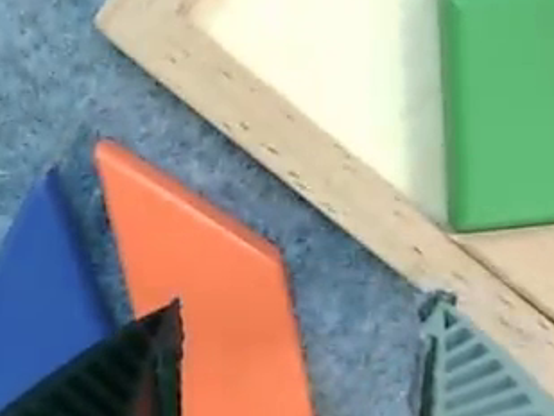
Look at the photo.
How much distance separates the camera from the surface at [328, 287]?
approx. 0.138 meters
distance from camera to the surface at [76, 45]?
approx. 0.126 meters
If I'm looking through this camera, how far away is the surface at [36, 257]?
approx. 0.126 meters
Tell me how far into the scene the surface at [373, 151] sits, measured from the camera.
approx. 0.129 meters
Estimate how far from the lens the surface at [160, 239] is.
approx. 0.126 meters
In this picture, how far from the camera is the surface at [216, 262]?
approx. 0.128 meters
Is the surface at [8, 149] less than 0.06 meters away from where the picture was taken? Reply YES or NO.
NO
